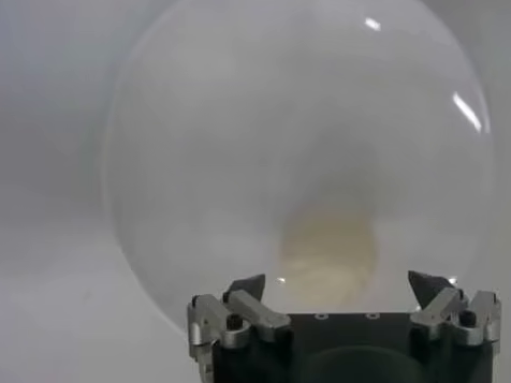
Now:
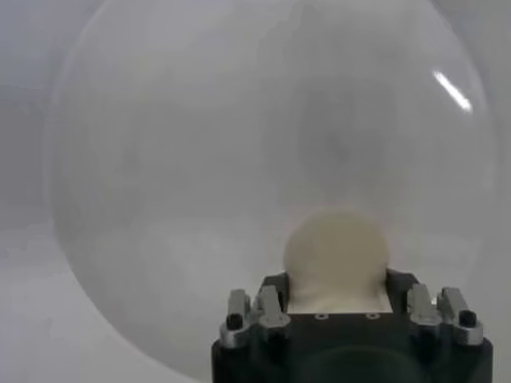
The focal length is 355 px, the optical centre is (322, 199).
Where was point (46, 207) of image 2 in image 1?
[97, 187]
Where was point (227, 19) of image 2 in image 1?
[266, 36]
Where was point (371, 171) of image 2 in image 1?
[378, 174]
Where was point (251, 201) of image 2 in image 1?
[275, 193]
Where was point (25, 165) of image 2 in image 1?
[82, 149]
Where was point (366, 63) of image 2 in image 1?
[380, 82]
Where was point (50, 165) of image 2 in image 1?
[106, 151]
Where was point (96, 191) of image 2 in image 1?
[143, 176]
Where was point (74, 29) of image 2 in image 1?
[135, 35]
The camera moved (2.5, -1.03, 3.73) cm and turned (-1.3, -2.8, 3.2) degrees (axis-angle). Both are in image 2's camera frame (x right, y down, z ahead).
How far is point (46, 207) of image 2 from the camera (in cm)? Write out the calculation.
Same point in image 1: (97, 187)
Lens distortion: small
Without the rotation = (97, 187) rotated by (1.3, 2.8, -3.2) degrees = (120, 191)
Shift in x = 120 - 46 = 74 px
Pixels from centre = 120 - 322 = -202 px
Depth = (focal length * move right - pixels from centre * move ahead) / shift = (355 * 2.5 - (-202) * 3.73) / 74 = (887.5 - (-753.46)) / 74 = 1640.96 / 74 = 22.2 cm
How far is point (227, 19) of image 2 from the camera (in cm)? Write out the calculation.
Same point in image 1: (266, 36)
Lens distortion: small
Without the rotation = (266, 36) rotated by (1.3, 2.8, -3.2) degrees = (274, 30)
Shift in x = 274 - 227 = 47 px
Pixels from centre = 274 - 322 = -48 px
Depth = (focal length * move right - pixels from centre * move ahead) / shift = (355 * 2.5 - (-48) * 3.73) / 47 = (887.5 - (-179.04)) / 47 = 1066.54 / 47 = 22.7 cm
